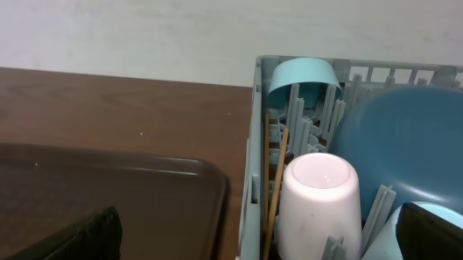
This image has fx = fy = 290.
Straight-line distance, gripper fingertips to the white cup at (319,199)? Use metres. Roughly is fine. Digits only.
0.11
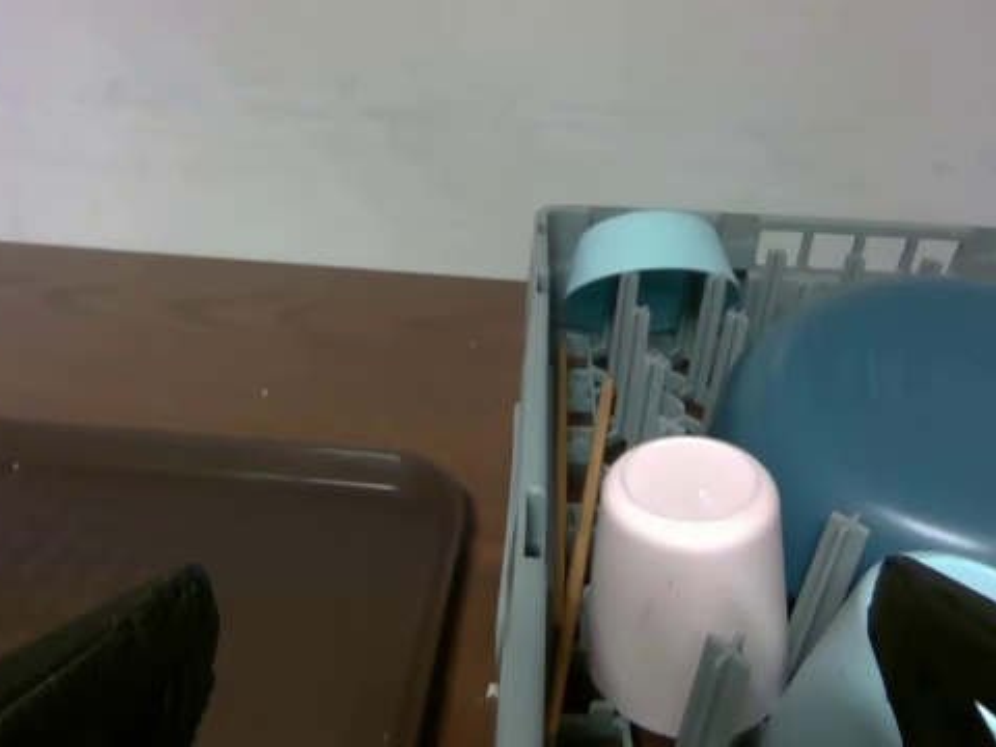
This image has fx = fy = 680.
Straight-line distance, gripper fingertips to the white cup at (687,546)? Use metres. Roughly is fine. Digits only.
0.11
